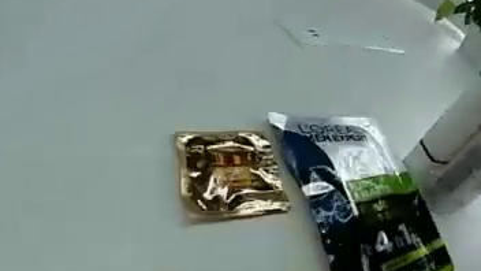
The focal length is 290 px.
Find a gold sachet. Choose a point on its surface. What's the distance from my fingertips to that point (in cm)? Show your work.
Where the fingertips would meet: pixel (226, 263), depth: about 12.4 cm
Gold sachet: pixel (228, 173), depth: about 16.7 cm
Forward = object depth - fingertip depth = 16.7 - 12.4 = 4.3 cm
Right of the fingertips: about 0.1 cm
Down from the fingertips: about -3.8 cm
Total distance = sqrt(forward^2 + right^2 + down^2) = sqrt(4.3^2 + 0.1^2 + (-3.8)^2) = 5.7 cm
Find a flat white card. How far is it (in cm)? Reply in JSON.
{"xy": [342, 36], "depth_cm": 36.6}
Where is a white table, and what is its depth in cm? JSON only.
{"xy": [41, 121], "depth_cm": 15.5}
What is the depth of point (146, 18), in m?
0.261
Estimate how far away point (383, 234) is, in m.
0.164
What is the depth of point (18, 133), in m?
0.144
